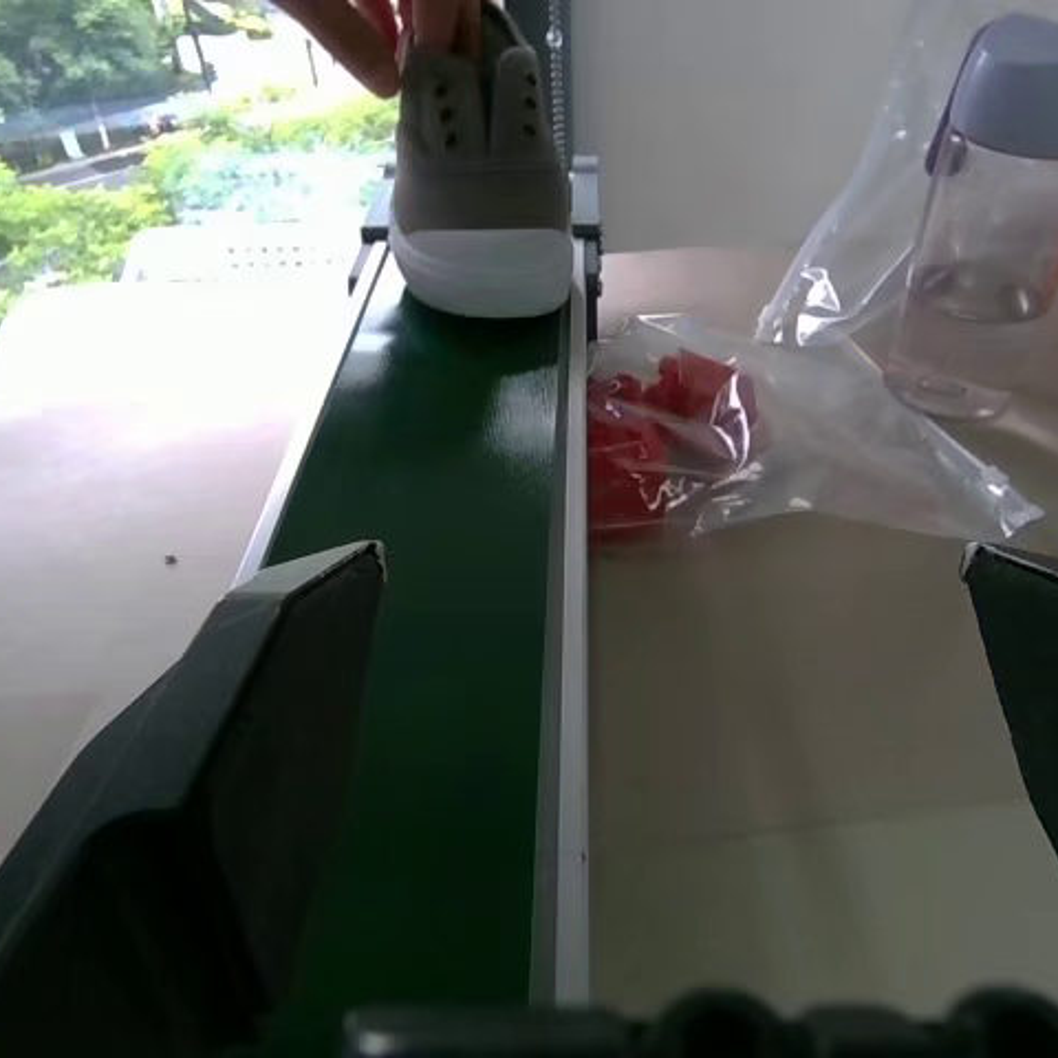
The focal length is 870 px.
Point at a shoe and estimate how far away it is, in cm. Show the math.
Position in the image: (466, 203)
Edge pixels: (481, 56), (481, 316)
Span in pixels = 316 − 56 = 260 px
Real span ≈ 8.6 cm
Depth = focal length × real span ÷ span in pixels = 870 × 8.6 ÷ 260 = 28.8 cm
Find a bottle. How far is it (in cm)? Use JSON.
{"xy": [1039, 100], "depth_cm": 28.8}
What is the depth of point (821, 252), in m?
0.453
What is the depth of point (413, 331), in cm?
31.5
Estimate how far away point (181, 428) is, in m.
0.365
